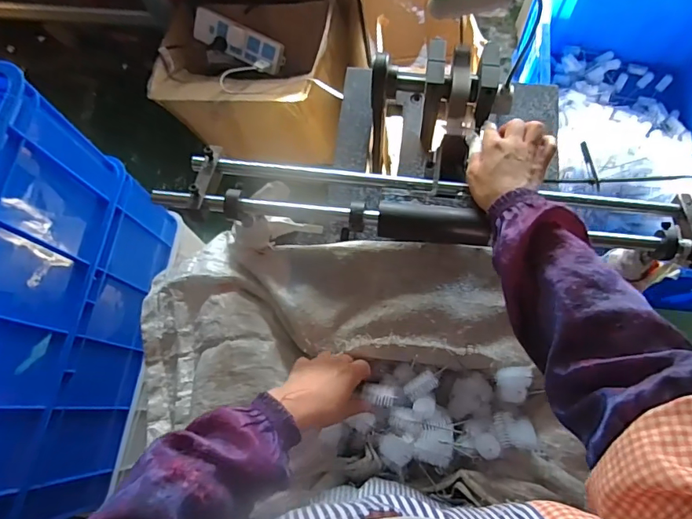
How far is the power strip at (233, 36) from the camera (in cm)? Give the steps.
Endpoints: (194, 20), (283, 63)
True size ≈ 25.1 cm
Size in the image = √((283 - 194)² + (63 - 20)²) = 99 px
Focal length ≈ 480 px
Distance from the camera = focal length · true size / size in the image = 480 · 25.1 / 99 = 121.7 cm
